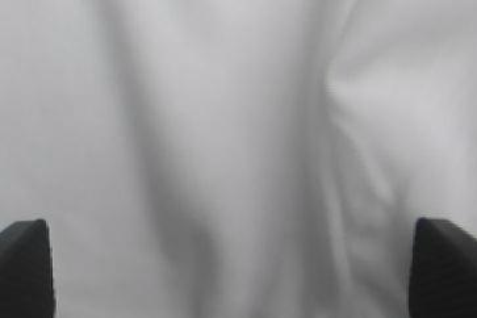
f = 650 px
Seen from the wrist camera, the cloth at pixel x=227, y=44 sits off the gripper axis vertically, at 2.8 cm up.
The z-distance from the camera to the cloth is 16.2 cm.
